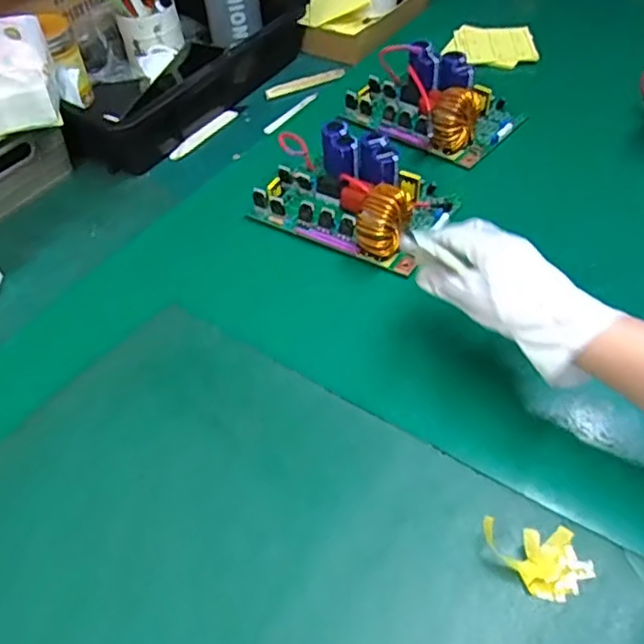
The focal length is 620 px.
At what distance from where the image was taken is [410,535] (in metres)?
0.421

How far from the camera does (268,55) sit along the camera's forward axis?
2.772 feet

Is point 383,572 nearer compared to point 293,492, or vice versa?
point 383,572

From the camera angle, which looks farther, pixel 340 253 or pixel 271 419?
pixel 340 253

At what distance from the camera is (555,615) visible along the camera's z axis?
1.266 feet

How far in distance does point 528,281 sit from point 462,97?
1.056ft

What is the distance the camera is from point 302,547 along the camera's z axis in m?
0.422

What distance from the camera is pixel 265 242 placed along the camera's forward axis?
62.8 centimetres

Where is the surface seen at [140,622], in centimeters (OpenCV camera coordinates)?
(-11.8, 19.5, 40.0)

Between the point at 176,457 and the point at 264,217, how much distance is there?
277mm

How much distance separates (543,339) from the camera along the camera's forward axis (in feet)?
1.331

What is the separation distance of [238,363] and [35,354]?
0.631 feet

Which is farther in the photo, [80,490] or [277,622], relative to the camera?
[80,490]

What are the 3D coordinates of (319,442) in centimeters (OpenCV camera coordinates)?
(-0.2, 9.3, 47.6)

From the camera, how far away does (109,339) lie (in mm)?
577

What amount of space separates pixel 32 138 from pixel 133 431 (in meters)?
0.382

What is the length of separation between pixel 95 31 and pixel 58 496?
25.97 inches

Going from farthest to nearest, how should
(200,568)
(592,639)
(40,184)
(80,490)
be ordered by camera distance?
(40,184)
(80,490)
(200,568)
(592,639)

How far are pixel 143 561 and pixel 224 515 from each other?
61 mm

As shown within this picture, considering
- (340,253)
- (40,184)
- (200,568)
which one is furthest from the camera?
(40,184)

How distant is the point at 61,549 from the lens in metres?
0.436

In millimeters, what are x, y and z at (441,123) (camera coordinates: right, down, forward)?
(130, -217, 676)

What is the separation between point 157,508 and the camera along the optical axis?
0.451m
